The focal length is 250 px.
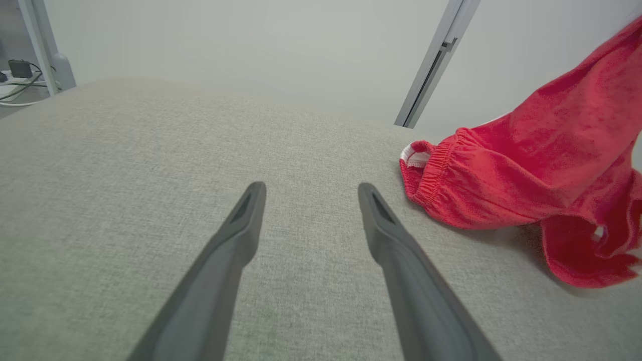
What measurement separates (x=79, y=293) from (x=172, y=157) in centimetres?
12.7

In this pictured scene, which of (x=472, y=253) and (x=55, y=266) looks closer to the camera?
(x=55, y=266)

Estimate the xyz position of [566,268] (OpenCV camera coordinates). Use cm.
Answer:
(21.4, 8.3, 20.5)

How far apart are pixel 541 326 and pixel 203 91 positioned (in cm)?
45.4

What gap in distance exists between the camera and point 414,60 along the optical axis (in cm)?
64.1

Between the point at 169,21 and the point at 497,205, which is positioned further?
the point at 169,21

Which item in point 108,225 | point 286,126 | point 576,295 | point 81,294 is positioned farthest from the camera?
point 286,126

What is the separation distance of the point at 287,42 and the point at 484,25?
488 mm

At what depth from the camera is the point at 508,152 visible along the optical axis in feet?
0.717

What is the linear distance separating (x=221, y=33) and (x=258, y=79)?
13.8 cm

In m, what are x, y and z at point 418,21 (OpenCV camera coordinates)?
(0.236, -0.368, 0.587)

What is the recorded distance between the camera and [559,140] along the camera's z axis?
0.619 feet

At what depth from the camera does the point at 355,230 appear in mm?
203

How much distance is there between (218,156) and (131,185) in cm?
7.5

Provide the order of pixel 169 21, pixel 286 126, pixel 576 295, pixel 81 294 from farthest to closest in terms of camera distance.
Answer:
pixel 169 21, pixel 286 126, pixel 576 295, pixel 81 294

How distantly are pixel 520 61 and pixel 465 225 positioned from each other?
0.666 metres

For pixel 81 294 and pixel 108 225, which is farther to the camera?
pixel 108 225

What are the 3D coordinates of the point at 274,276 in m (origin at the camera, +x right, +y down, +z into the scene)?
(-0.030, 0.066, 0.159)

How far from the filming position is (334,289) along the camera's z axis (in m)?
0.161

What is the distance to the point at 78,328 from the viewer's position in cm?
11.7

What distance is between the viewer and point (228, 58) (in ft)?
2.128

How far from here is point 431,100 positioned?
70.4cm

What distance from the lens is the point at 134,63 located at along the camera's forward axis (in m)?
0.664
